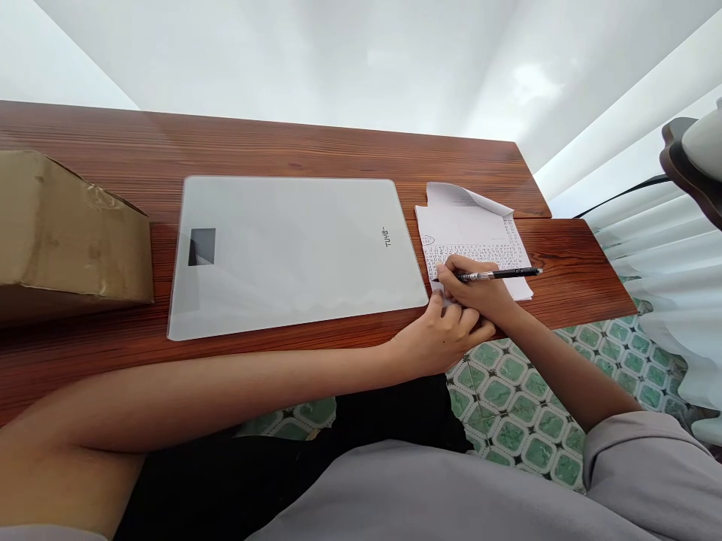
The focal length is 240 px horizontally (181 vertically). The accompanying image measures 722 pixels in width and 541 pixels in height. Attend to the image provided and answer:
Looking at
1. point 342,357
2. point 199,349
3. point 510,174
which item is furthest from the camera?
point 510,174

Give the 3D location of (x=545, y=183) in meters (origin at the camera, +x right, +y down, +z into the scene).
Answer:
(0.429, -0.273, 0.474)

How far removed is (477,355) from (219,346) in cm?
75.1

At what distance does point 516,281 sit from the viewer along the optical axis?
31.0 cm

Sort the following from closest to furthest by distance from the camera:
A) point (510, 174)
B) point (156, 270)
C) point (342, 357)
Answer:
point (342, 357) < point (156, 270) < point (510, 174)

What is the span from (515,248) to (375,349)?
0.976 feet

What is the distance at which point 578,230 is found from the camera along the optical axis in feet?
1.201

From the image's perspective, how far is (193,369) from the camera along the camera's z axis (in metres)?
0.226

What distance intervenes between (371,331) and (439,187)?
1.019ft

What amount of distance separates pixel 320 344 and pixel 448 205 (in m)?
0.322

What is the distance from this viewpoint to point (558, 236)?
358 millimetres

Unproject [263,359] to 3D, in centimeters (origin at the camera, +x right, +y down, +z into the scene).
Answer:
(-8.1, 10.3, 23.4)

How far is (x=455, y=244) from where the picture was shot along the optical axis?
33.7cm

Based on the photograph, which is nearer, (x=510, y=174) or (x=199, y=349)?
(x=199, y=349)

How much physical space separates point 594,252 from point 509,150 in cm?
32.7

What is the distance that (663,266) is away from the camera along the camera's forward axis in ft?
2.000

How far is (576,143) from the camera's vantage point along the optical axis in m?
0.366

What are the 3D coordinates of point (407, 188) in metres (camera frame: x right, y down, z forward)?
(0.075, -0.172, 0.371)

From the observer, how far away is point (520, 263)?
1.091 feet

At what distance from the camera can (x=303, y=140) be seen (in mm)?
417

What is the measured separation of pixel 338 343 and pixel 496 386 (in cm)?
73.1

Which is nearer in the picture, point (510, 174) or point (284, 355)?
point (284, 355)

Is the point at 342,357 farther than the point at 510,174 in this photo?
No
